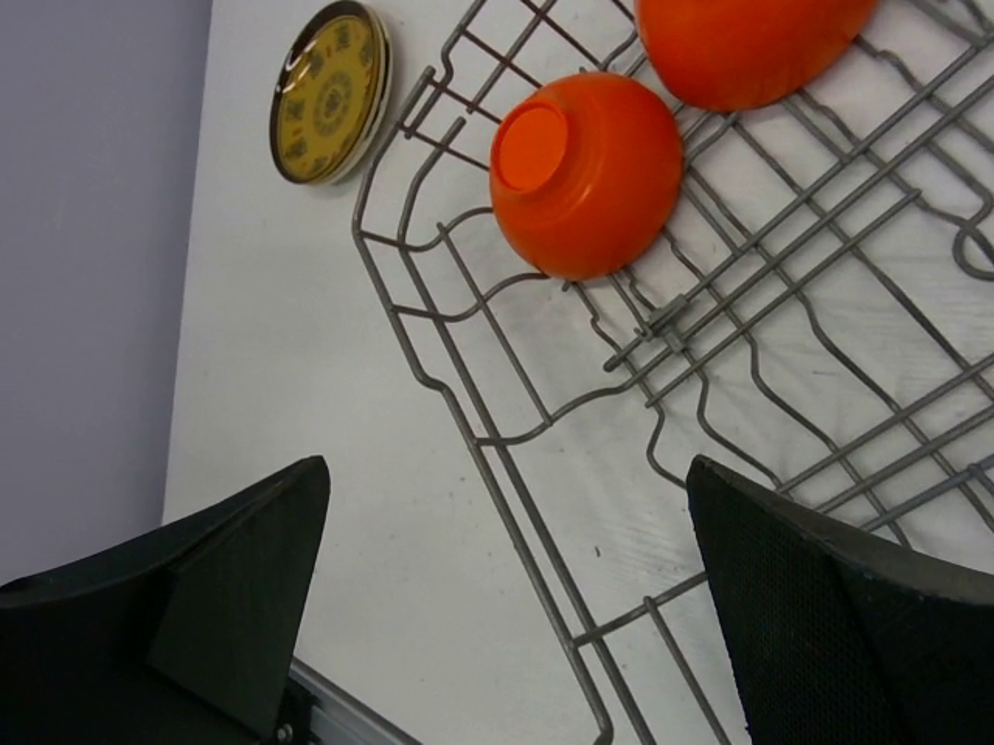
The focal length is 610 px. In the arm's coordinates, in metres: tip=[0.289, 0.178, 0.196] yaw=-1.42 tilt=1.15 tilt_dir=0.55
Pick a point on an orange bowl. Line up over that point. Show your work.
Orange bowl: pixel (587, 154)
Going straight down, the gripper lands at: (758, 456)
Gap right in the picture: about -0.049 m
Gap up in the picture: about 0.141 m
Picture right, in the arm's axes = (cos(yaw), sin(yaw)) = (cos(-1.42), sin(-1.42)) = (0.150, -0.989)
Picture up, in the arm's axes = (-sin(yaw), cos(yaw)) = (0.989, 0.150)
Move = gap right * picture right + gap up * picture up = -0.049 * (0.150, -0.989) + 0.141 * (0.989, 0.150) = (0.132, 0.070) m
Target = tip + move = (0.289, 0.178) + (0.132, 0.070) = (0.421, 0.248) m
Length of the move = sqrt(0.132^2 + 0.070^2) = 0.149 m
Already lined up (within 0.02 m)? 0.149 >= 0.02, so no
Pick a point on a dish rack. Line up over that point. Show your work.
Dish rack: pixel (799, 337)
Going straight down, the gripper lands at: (758, 456)
Gap right in the picture: about 0.021 m
Gap up in the picture: about 0.053 m
Picture right, in the arm's axes = (cos(yaw), sin(yaw)) = (cos(-1.42), sin(-1.42)) = (0.150, -0.989)
Picture up, in the arm's axes = (-sin(yaw), cos(yaw)) = (0.989, 0.150)
Move = gap right * picture right + gap up * picture up = 0.021 * (0.150, -0.989) + 0.053 * (0.989, 0.150) = (0.056, -0.013) m
Target = tip + move = (0.289, 0.178) + (0.056, -0.013) = (0.345, 0.165) m
Length of the move = sqrt(0.056^2 + (-0.013)^2) = 0.057 m
Already lined up (within 0.02 m)? 0.057 >= 0.02, so no
